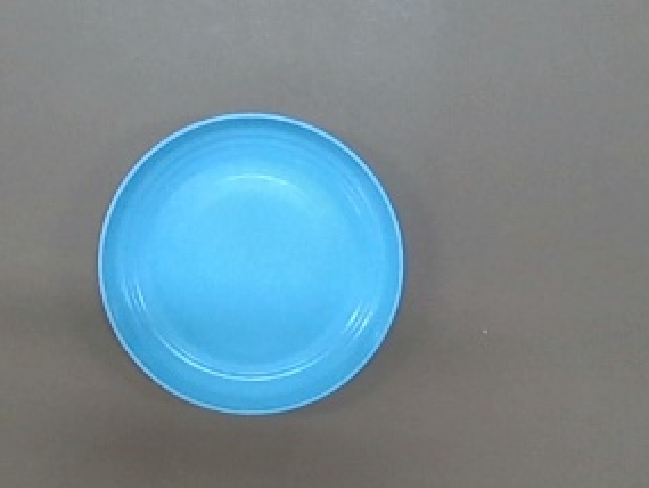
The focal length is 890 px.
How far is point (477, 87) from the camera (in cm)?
57.3
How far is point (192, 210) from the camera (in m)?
0.580
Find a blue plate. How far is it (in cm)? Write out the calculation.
Pixel: (249, 236)
Edge pixels: (99, 264), (401, 264)
Span in the image = 401 - 99 = 302 px
Physical span ≈ 19.6 cm
Distance = focal length · physical span / span in the image = 890 · 19.6 / 302 = 57.8 cm
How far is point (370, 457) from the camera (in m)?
0.623
